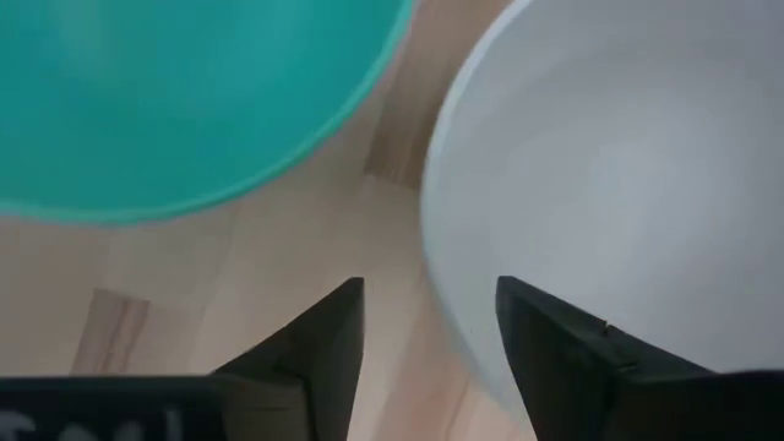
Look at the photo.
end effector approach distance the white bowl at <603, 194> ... 0.085 m
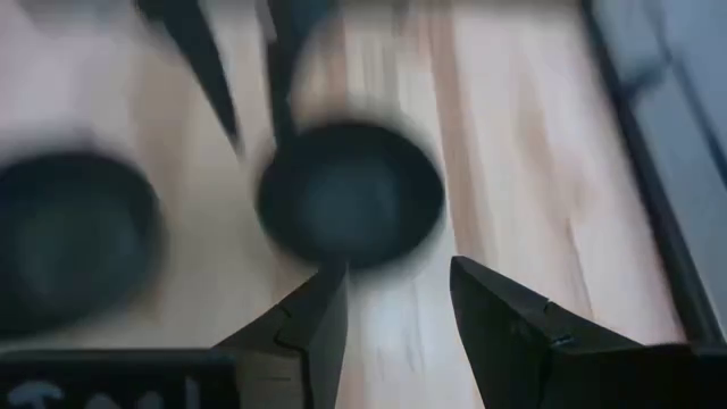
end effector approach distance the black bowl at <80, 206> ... 0.176 m
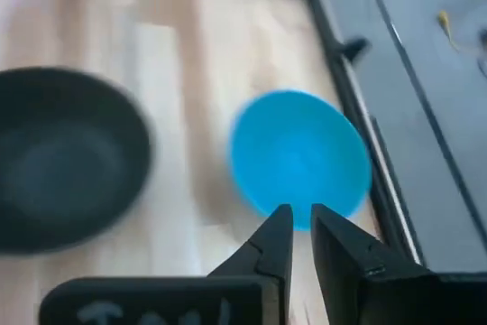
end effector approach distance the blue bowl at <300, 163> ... 0.224 m
